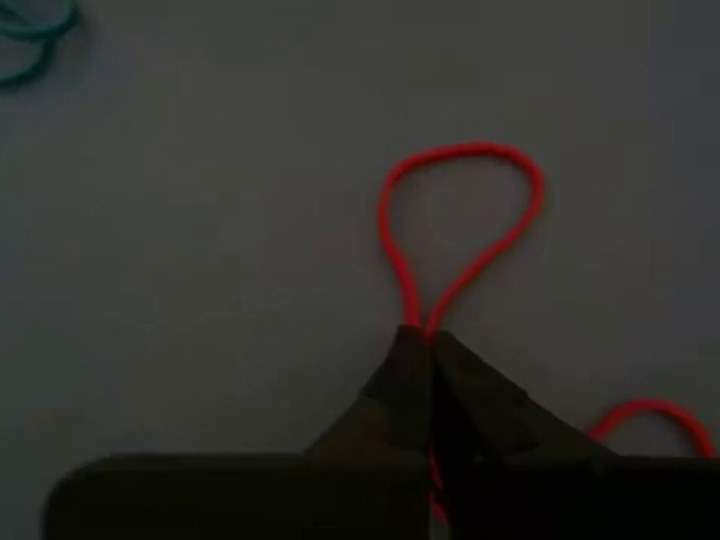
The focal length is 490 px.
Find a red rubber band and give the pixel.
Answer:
(458,210)

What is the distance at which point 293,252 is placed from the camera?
11.1 centimetres

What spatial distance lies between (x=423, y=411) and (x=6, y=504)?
0.289 ft

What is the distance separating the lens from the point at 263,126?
0.392 ft

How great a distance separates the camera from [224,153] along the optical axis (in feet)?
0.387

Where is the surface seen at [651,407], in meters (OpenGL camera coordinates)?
(0.063, -0.030, -0.100)

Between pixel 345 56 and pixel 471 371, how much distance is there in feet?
0.282

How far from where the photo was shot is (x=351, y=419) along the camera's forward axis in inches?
2.67

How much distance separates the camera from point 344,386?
104 millimetres

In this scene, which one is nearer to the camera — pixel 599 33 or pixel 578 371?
pixel 578 371

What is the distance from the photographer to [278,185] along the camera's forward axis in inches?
4.55

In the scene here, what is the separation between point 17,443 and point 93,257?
4.1 cm

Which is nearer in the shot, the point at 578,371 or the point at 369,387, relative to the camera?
the point at 369,387

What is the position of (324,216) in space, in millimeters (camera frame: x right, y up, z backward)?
(-8, 12, -114)

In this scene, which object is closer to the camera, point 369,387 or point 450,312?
point 369,387

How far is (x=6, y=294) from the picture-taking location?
0.110 m

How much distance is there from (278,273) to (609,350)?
0.076 m

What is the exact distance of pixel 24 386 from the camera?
0.105 metres
